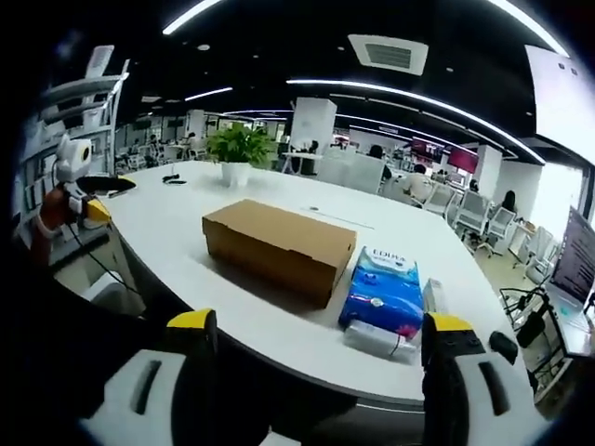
Which one is deeper in the image, the cardboard shoe box at (278, 245) or the surface at (399, 96)?
[A] the surface at (399, 96)
[B] the cardboard shoe box at (278, 245)
A

please estimate depth for the blue tissue pack at (383, 295)
[A] 29.0 cm
[B] 57.7 cm
[C] 115.1 cm
A

What's the range from the camera to the surface at (410, 326)?
[A] 46.8 cm
[B] 24.5 cm
B

Camera-to-surface at (405, 186) range?
[A] 435.1 cm
[B] 267.6 cm
B

Depth reading at the surface at (374, 130)?
[A] 226.1 cm
[B] 495.7 cm
B

Hey, which is nearer the camera, the surface at (160, 213) or the surface at (378, 202)?
[A] the surface at (378, 202)
[B] the surface at (160, 213)
B

Estimate the distance from the camera to the surface at (260, 297).
[A] 18.8 cm
[B] 32.8 cm
B

Q: distance between the blue tissue pack at (383, 295) and the cardboard shoe box at (278, 245)?
[A] 13.0 cm
[B] 19.0 cm
B

